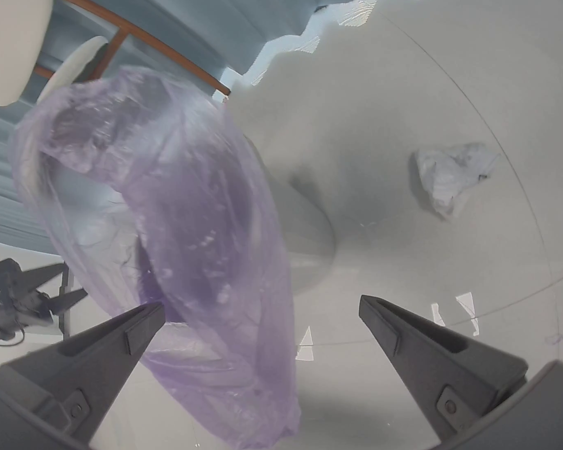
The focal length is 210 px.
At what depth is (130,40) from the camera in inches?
14.03

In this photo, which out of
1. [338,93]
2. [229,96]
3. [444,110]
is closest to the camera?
[444,110]

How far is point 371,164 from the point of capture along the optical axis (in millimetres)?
345

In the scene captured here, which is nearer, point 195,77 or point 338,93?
point 338,93

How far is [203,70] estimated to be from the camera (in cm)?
52.6

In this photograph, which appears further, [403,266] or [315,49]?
[315,49]

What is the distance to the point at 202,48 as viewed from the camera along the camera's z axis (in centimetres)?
51.6

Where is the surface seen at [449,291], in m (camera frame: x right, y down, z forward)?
(0.237, 0.098, 0.253)

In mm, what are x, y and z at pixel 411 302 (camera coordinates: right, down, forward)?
(190, 117, 280)

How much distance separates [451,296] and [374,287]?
4.54 inches

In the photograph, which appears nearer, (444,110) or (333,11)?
(444,110)

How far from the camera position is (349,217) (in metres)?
0.352

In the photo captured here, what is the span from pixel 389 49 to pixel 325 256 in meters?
0.465

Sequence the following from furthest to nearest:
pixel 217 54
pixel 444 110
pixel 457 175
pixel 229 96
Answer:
pixel 229 96 → pixel 217 54 → pixel 444 110 → pixel 457 175

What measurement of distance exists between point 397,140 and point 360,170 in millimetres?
85

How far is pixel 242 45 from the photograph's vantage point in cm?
49.3

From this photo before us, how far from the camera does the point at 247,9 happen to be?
15.95 inches

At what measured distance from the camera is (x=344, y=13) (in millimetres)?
423

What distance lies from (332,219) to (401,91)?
0.922ft

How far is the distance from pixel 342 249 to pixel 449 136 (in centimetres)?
26.0

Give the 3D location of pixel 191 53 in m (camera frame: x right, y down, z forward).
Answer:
(-0.280, -0.539, 0.506)

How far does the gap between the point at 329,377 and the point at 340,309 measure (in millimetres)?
122

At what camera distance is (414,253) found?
0.289 m
